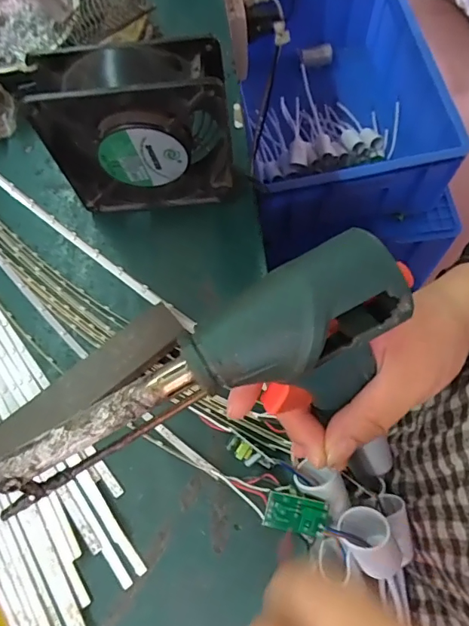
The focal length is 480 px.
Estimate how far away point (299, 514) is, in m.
0.268
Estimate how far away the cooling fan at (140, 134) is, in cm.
33.2
